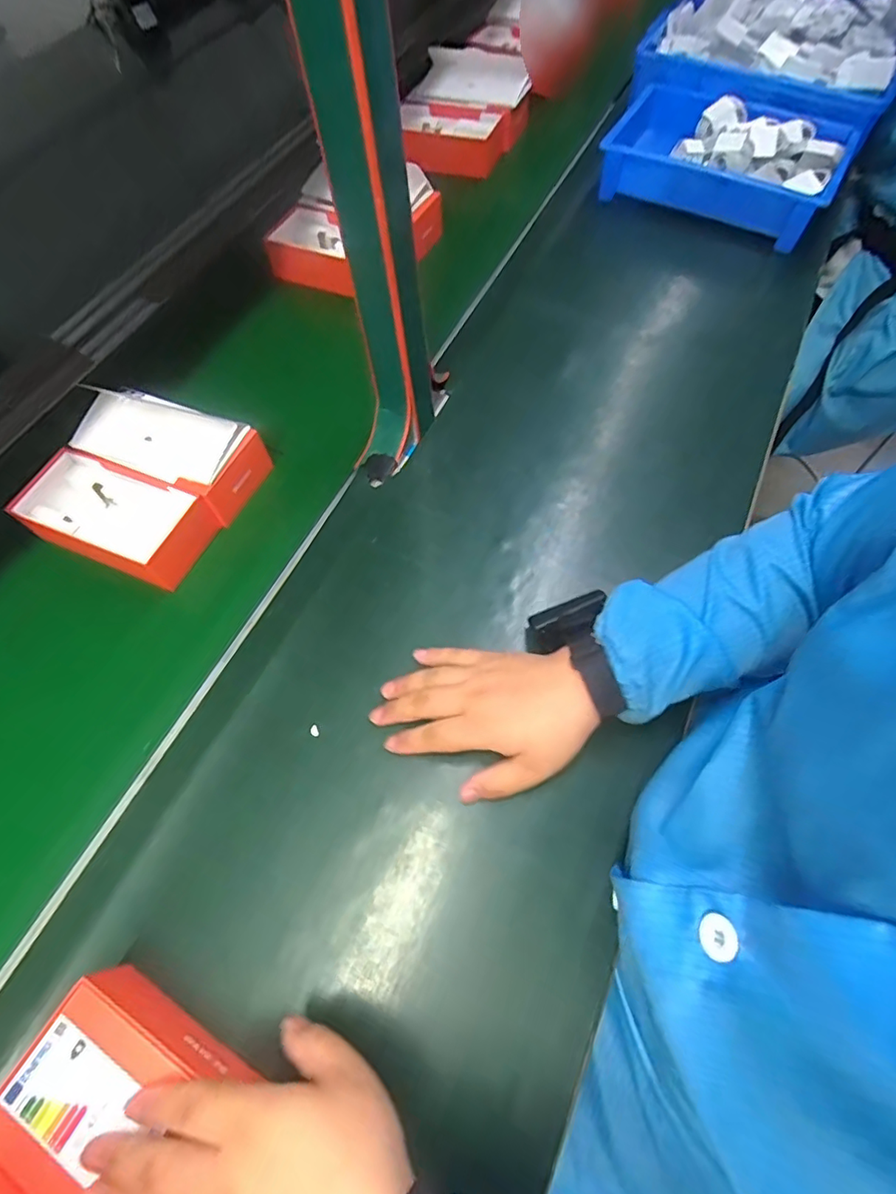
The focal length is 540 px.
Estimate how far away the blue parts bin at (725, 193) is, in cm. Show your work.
Endpoints: (611, 127), (835, 193)
True size ≈ 34.7 cm
Size in pixels = √((835 - 611)² + (193 - 127)²) = 234 px
Depth = focal length · true size / size in pixels = 540 · 34.7 / 234 = 80.1 cm
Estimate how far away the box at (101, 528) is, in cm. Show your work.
Endpoints: (30, 482), (202, 553)
True size ≈ 18.9 cm
Size in pixels = √((202 - 30)² + (553 - 482)²) = 186 px
Depth = focal length · true size / size in pixels = 540 · 18.9 / 186 = 54.9 cm
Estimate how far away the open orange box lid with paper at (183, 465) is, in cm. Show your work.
Endpoints: (94, 402), (259, 488)
True size ≈ 19.6 cm
Size in pixels = √((259 - 94)² + (488 - 402)²) = 186 px
Depth = focal length · true size / size in pixels = 540 · 19.6 / 186 = 56.9 cm
